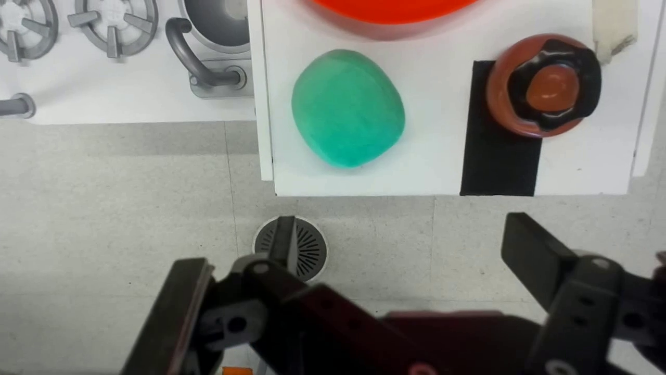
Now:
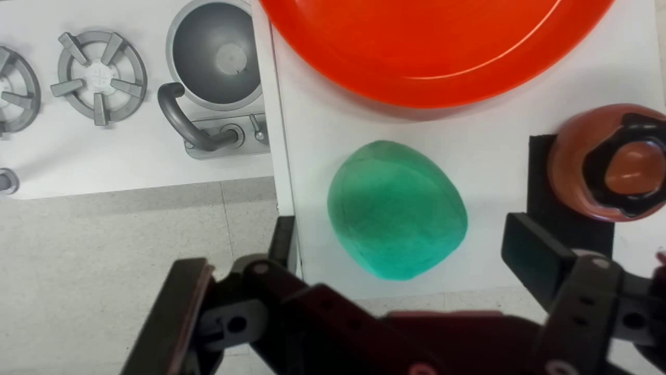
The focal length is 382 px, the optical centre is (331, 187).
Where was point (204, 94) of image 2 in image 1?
[211, 35]
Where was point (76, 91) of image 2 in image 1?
[91, 23]
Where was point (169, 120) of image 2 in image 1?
[176, 52]
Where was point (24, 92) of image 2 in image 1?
[43, 21]
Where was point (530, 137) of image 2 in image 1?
[474, 62]
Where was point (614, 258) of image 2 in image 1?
[538, 176]
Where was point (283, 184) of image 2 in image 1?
[261, 89]
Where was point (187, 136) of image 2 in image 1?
[191, 69]
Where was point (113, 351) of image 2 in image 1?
[116, 285]
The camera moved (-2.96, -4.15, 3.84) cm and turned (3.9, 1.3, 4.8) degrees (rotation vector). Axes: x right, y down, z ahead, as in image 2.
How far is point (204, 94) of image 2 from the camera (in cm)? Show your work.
In image 1: (211, 35)
Lens distortion: small
Without the rotation = (211, 35) rotated by (-3.9, -1.3, -4.8) degrees = (193, 74)
Disparity in y = 74 − 94 = -20 px
Pixels from centre = 74 − 187 = -113 px
Depth = (focal length × move down − pixels from centre × move ahead) ÷ disparity = (382 × (-4.15) − (-113) × 3.84) ÷ (-20) = (-1585.3 − (-433.92)) ÷ (-20) = -1151.38 ÷ (-20) = 57.6 cm
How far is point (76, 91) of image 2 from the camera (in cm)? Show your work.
In image 1: (91, 23)
Lens distortion: small
Without the rotation = (91, 23) rotated by (-3.9, -1.3, -4.8) degrees = (73, 71)
Disparity in y = 71 − 91 = -20 px
Pixels from centre = 71 − 187 = -116 px
Depth = (focal length × move down − pixels from centre × move ahead) ÷ disparity = (382 × (-4.15) − (-116) × 3.84) ÷ (-20) = (-1585.3 − (-445.44)) ÷ (-20) = -1139.86 ÷ (-20) = 57.0 cm
